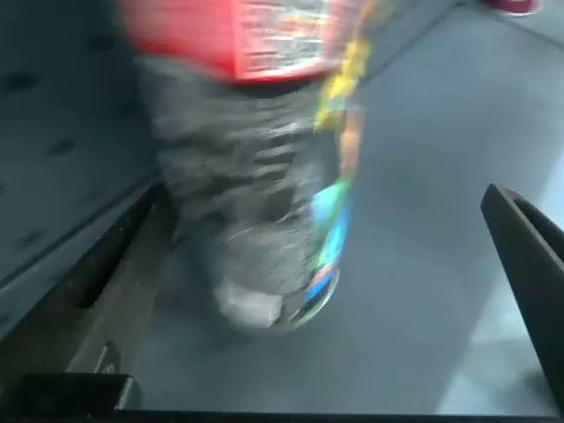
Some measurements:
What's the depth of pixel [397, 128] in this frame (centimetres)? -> around 27.2 centimetres
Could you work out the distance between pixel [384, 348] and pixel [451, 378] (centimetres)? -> around 3.3 centimetres
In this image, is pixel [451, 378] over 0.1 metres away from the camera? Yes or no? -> yes
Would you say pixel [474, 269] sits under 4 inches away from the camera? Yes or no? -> no
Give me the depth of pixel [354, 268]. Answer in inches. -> around 8.0 inches
